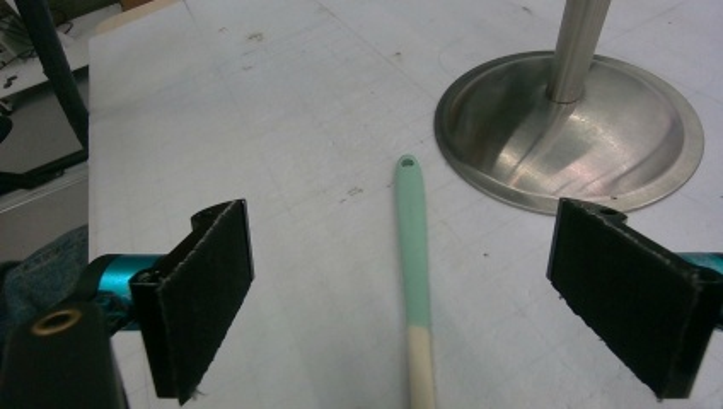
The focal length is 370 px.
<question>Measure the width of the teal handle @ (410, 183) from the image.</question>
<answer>1.4 cm</answer>
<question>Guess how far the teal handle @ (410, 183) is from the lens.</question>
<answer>21.3 cm</answer>
